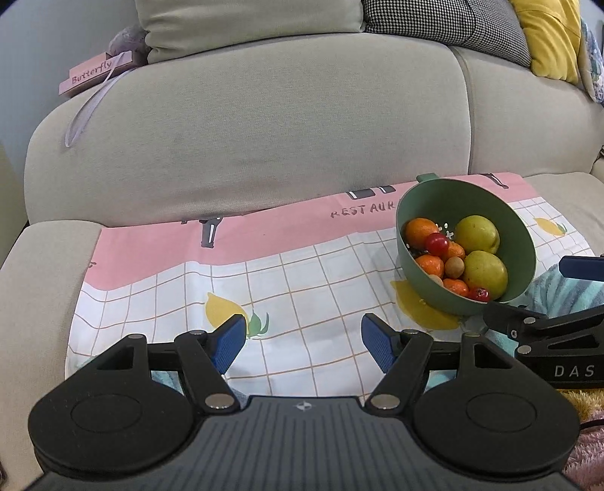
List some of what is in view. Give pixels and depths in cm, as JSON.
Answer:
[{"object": "beige sofa", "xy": [245, 132], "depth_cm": 41.4}, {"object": "pink box", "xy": [100, 73], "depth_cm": 36.2}, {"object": "checked cloth", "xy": [302, 287], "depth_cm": 34.0}]

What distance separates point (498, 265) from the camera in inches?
10.97

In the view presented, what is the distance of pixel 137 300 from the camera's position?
32.2cm

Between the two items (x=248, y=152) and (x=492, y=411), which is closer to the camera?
(x=492, y=411)

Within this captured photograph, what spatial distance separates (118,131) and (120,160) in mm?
53

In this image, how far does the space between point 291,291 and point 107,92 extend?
47.8 cm

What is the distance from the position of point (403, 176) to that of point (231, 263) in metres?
0.346

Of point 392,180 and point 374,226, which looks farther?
point 392,180

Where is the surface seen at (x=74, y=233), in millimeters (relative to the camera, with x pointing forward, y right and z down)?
(385, -414, -33)

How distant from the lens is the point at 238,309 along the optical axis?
0.325 metres

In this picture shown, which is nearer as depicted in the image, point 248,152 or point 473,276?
point 473,276

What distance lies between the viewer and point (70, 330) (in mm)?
272

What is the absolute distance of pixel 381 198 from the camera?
1.457 ft

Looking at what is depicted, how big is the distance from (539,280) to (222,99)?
51.1 cm

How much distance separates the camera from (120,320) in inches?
11.81

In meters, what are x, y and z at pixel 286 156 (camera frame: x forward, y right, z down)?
(0.440, -0.026, -0.156)

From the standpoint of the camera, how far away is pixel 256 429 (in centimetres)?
5.1

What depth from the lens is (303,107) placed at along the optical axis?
411mm
